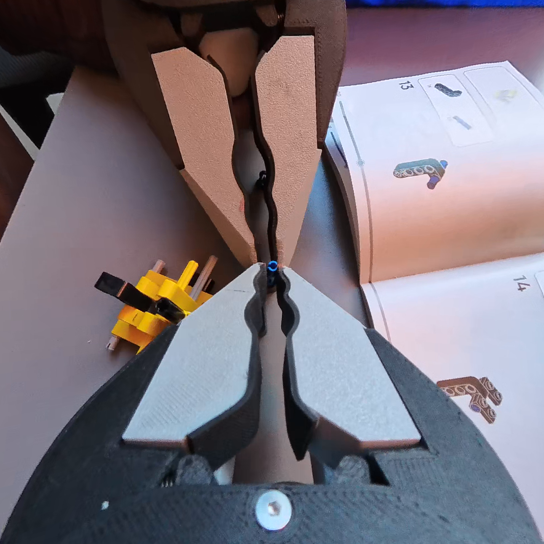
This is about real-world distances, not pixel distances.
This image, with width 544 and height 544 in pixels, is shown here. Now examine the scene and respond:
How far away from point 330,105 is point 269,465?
16.0 centimetres

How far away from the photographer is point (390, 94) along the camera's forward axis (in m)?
0.172

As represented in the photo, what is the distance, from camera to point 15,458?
14.7 cm

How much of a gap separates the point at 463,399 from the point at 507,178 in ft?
0.337

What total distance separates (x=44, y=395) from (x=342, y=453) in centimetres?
17.1

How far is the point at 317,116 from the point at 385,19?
0.616 ft

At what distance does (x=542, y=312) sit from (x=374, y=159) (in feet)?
0.356

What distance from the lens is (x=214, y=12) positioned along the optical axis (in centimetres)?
12.5

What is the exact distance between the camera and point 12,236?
20.9 cm

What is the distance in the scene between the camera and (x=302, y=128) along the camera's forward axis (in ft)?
0.446

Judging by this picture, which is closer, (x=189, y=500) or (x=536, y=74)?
(x=189, y=500)

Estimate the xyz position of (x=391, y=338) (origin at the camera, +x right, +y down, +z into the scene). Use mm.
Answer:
(59, 34, 149)

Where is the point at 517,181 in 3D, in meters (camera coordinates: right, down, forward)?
(0.112, -0.040, 0.144)

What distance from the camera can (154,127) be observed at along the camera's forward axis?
0.129m

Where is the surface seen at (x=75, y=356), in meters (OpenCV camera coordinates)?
(-0.109, 0.048, 0.167)

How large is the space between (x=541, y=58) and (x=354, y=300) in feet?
0.701

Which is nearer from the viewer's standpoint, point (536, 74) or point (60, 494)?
point (60, 494)

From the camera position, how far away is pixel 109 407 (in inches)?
2.68

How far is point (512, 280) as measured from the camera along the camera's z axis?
15.3 centimetres

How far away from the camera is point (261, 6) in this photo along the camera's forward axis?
12.5 centimetres
